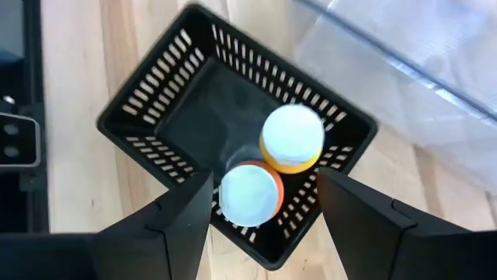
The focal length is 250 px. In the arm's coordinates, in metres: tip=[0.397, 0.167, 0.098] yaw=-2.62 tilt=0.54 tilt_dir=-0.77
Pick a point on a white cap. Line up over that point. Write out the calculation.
White cap: pixel (292, 128)
Where the gripper would land: (272, 181)
Gap right in the image ≈ 0.009 m
Gap up in the image ≈ 0.024 m
Image right, in the arm's axes = (cos(yaw), sin(yaw)) = (cos(-2.62), sin(-2.62)) = (-0.867, -0.498)
Image up, in the arm's axes = (-sin(yaw), cos(yaw)) = (0.498, -0.867)
Move = gap right * image right + gap up * image up = 0.009 * (-0.867, -0.498) + 0.024 * (0.498, -0.867) = (0.004, -0.025) m
Goal = tip + move = (0.397, 0.167) + (0.004, -0.025) = (0.401, 0.142) m
Distance to move = sqrt(0.004^2 + (-0.025)^2) = 0.025 m
Lined up already (within 0.02 m)? 0.025 >= 0.02, so no
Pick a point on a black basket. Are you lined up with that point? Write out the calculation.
Black basket: pixel (192, 105)
Where the gripper would land: (272, 181)
Gap right in the image ≈ -0.076 m
Gap up in the image ≈ 0.066 m
Image right, in the arm's axes = (cos(yaw), sin(yaw)) = (cos(-2.62), sin(-2.62)) = (-0.867, -0.498)
Image up, in the arm's axes = (-sin(yaw), cos(yaw)) = (0.498, -0.867)
Move = gap right * image right + gap up * image up = -0.076 * (-0.867, -0.498) + 0.066 * (0.498, -0.867) = (0.099, -0.019) m
Goal = tip + move = (0.397, 0.167) + (0.099, -0.019) = (0.496, 0.148) m
Distance to move = sqrt(0.099^2 + (-0.019)^2) = 0.101 m
Lined up (within 0.02 m)? 0.101 >= 0.02, so no
